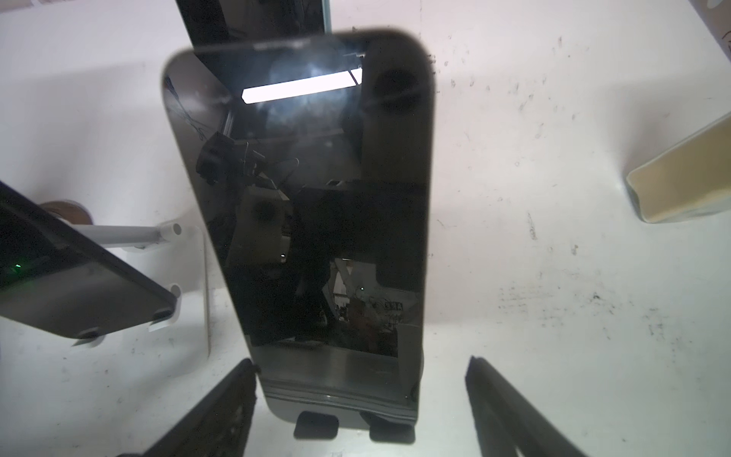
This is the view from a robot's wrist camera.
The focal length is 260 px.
1. displacement to the phone, fingertip origin, gripper axes
(Unit: inches)
left 0.6, up 3.2, forward 0.3
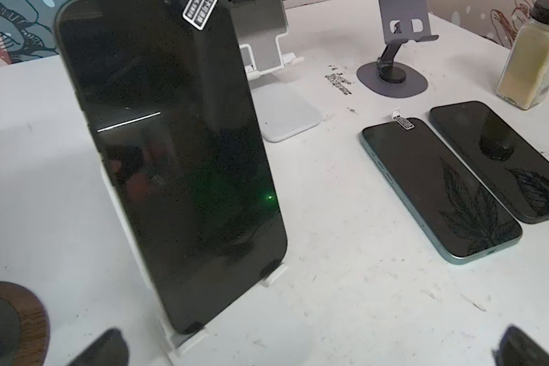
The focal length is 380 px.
2. displacement to the dark phone at (158, 79), fingertip origin, gripper axes
(Unit: inches)
left 2.4, up 1.3, forward 3.5
